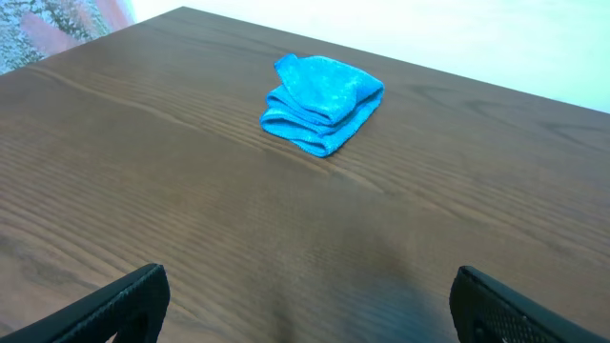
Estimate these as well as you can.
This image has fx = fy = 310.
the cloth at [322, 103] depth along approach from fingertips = 29.6 centimeters
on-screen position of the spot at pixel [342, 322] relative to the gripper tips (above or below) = Below
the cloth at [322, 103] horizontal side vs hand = Right
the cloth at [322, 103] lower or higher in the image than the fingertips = Higher
